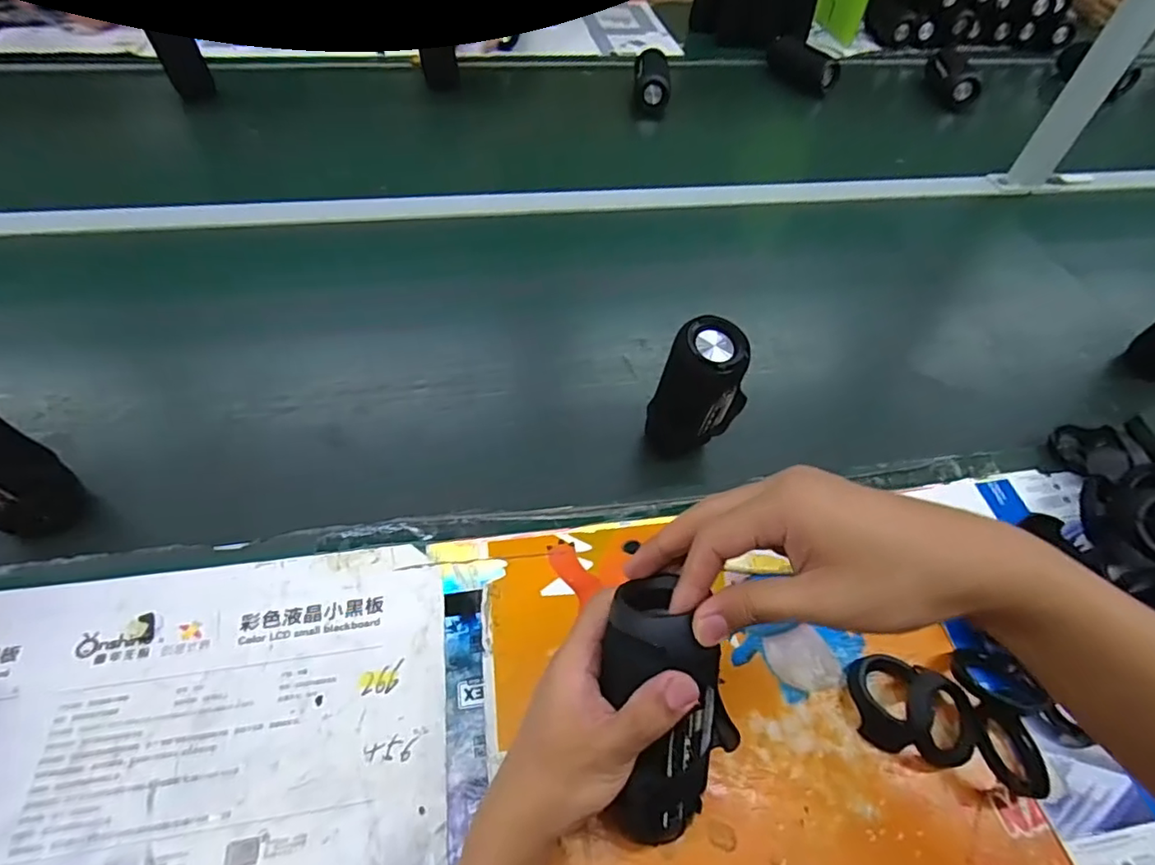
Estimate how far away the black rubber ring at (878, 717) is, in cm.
42.4
